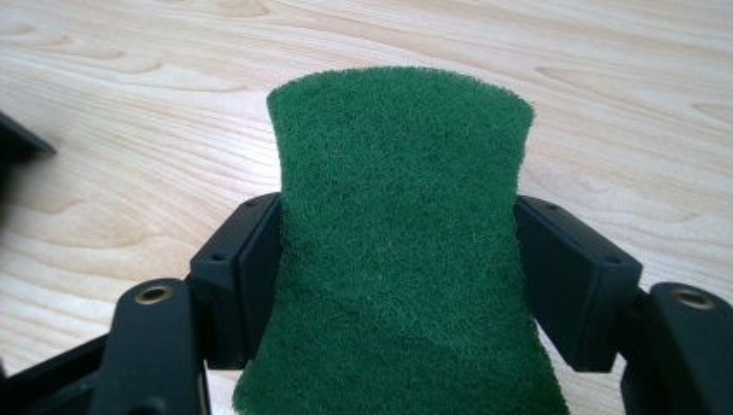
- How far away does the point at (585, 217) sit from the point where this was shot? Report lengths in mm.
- about 170 mm
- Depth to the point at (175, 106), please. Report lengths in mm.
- about 223 mm
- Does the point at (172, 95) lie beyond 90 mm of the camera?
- yes
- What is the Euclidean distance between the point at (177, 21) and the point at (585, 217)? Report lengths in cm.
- about 28 cm
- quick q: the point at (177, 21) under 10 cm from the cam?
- no
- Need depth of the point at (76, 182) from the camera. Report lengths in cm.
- about 21 cm
